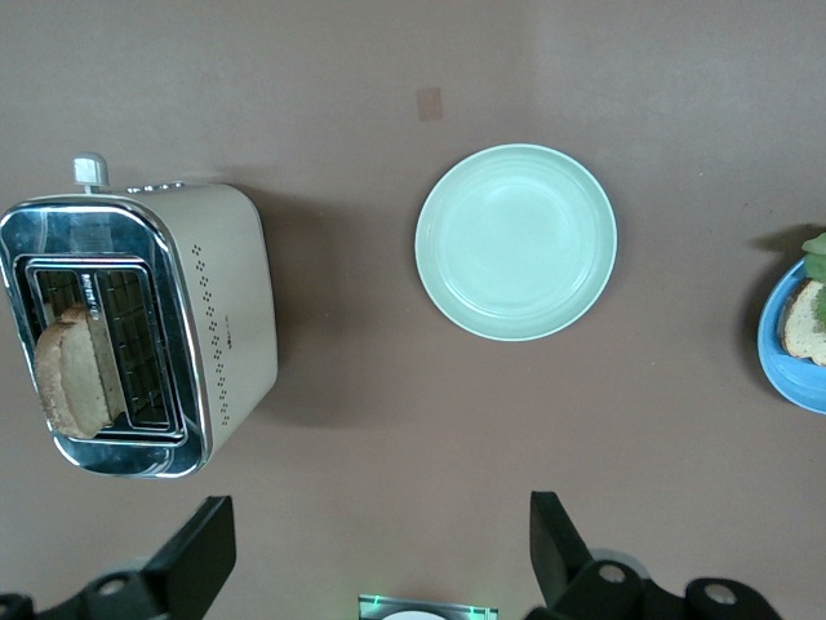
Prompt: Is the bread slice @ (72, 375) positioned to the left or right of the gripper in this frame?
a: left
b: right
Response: a

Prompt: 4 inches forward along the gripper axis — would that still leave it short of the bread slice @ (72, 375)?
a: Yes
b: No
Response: a

